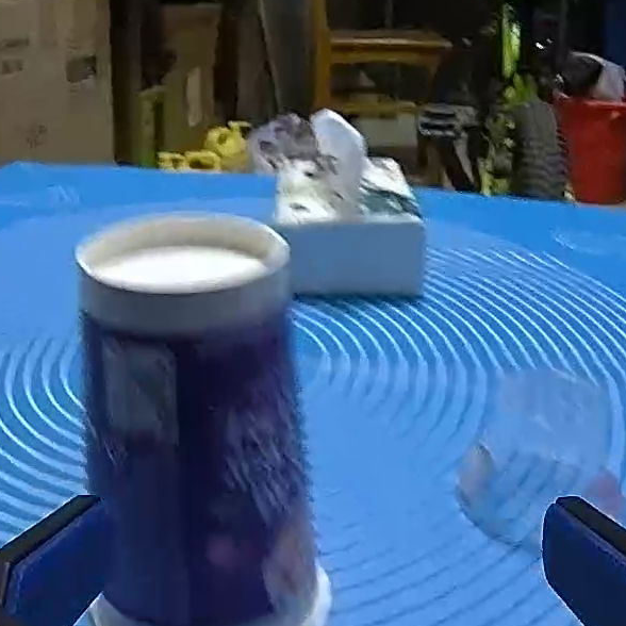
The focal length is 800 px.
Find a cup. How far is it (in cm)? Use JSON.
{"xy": [200, 441], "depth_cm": 18.9}
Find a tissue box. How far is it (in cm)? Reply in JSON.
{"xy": [349, 228], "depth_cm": 44.6}
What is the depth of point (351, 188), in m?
0.454
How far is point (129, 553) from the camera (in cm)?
20.4
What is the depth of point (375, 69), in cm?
222.6
